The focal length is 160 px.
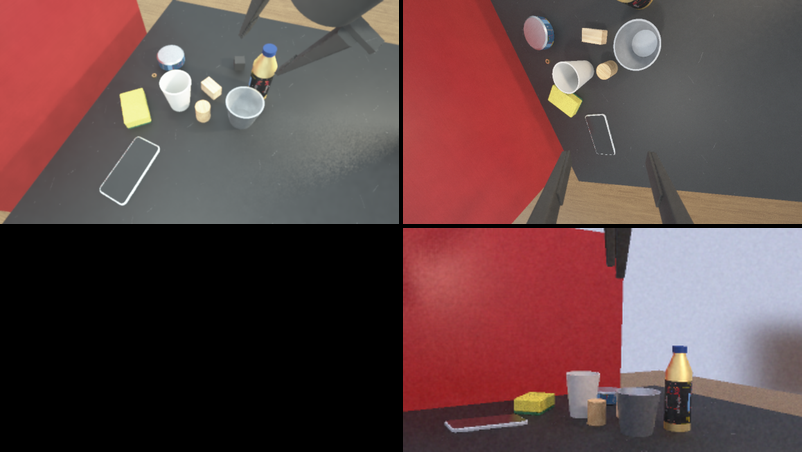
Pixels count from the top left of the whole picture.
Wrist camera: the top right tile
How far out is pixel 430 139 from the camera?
0.47 metres

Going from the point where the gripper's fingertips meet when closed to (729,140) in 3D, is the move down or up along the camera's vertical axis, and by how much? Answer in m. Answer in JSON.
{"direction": "down", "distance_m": 0.031}

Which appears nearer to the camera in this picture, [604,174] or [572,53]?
[572,53]

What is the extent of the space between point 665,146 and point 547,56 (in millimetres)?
443

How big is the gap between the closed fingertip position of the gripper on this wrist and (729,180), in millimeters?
462

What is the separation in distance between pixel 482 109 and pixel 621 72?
1.783ft

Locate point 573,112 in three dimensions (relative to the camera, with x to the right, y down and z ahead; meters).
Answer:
(-0.092, 0.003, 0.504)

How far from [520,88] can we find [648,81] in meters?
0.61

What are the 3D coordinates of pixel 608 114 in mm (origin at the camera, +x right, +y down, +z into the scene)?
(18, 9, 491)

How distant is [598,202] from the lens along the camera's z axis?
1.93m

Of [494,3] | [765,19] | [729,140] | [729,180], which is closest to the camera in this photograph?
[765,19]

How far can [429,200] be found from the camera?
453mm

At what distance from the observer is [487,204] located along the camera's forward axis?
567mm

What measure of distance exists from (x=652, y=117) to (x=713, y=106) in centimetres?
14.1

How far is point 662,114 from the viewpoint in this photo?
419 mm

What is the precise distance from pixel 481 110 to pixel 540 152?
0.32 meters

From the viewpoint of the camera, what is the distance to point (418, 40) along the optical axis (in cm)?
48.3

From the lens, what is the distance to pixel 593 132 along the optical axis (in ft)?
1.76

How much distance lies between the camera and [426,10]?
508mm

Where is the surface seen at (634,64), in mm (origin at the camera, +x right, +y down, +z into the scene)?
(67, -101, 337)

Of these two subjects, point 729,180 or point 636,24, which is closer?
point 636,24

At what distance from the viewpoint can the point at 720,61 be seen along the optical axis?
322mm

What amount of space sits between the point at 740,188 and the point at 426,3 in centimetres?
108.3

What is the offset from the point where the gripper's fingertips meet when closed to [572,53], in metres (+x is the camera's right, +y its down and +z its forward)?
(-0.091, -0.205, 0.324)

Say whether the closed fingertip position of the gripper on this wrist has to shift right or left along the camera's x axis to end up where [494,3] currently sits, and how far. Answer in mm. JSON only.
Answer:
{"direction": "left", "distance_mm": 338}

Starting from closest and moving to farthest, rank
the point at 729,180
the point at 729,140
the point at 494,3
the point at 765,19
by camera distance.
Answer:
the point at 765,19
the point at 729,140
the point at 729,180
the point at 494,3
